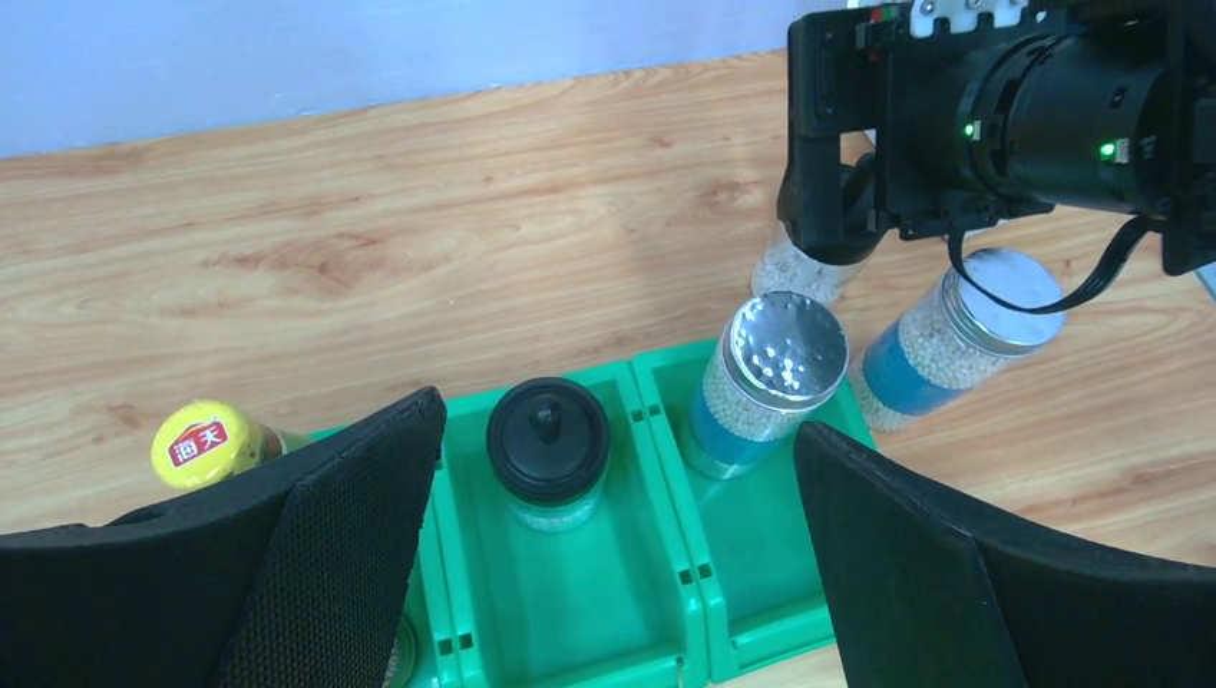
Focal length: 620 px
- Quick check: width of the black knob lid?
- 0.060 metres.
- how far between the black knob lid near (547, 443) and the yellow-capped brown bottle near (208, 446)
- 0.137 metres.
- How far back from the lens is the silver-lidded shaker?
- 0.279 metres.
